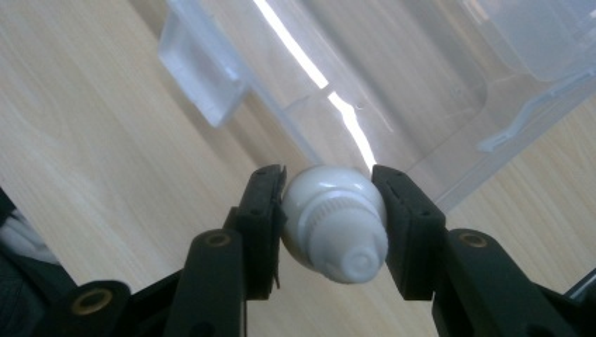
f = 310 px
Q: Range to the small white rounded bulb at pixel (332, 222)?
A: Maybe 7.3 centimeters.
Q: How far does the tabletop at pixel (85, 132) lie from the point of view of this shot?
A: The tabletop at pixel (85, 132) sits about 25.7 centimeters away.
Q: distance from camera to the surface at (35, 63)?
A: 25.6 centimeters.
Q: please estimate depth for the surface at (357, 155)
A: Roughly 27.1 centimeters.
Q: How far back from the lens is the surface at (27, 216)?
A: Depth: 25.2 centimeters.
